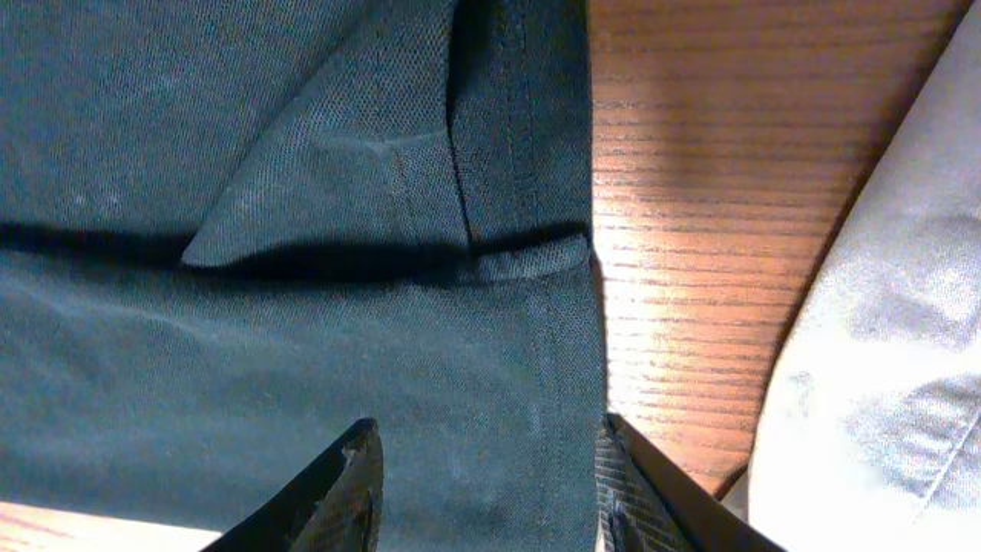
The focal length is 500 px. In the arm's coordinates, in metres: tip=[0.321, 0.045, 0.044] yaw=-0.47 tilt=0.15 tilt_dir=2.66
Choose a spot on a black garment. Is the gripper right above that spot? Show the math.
Black garment: pixel (295, 167)
Where the gripper would land: (512, 324)
Error right in the picture ≈ -0.059 m
Error up in the picture ≈ 0.042 m
Picture right, in the arm's axes = (cos(yaw), sin(yaw)) = (cos(-0.47), sin(-0.47)) = (0.892, -0.453)
Picture up, in the arm's axes = (-sin(yaw), cos(yaw)) = (0.453, 0.892)
Move = error right * picture right + error up * picture up = -0.059 * (0.892, -0.453) + 0.042 * (0.453, 0.892) = (-0.034, 0.064) m
Goal = tip + move = (0.321, 0.045) + (-0.034, 0.064) = (0.287, 0.109) m
Distance to move = sqrt((-0.034)^2 + 0.064^2) = 0.072 m
Lined up (within 0.02 m)? 0.072 >= 0.02, so no
